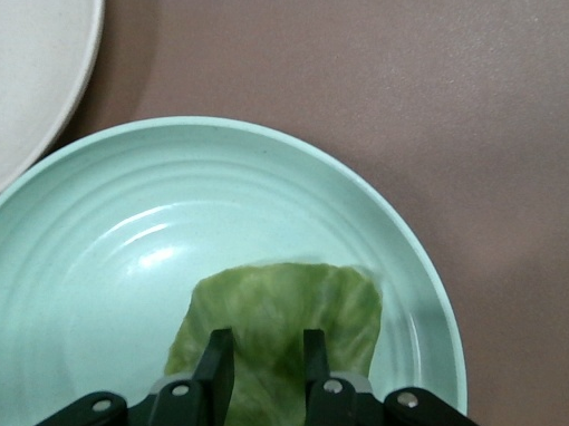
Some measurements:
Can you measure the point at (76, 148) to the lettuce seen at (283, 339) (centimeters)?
9.8
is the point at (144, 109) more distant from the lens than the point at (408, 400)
Yes
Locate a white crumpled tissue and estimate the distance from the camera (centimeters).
White crumpled tissue not visible
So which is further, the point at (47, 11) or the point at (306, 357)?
point at (47, 11)
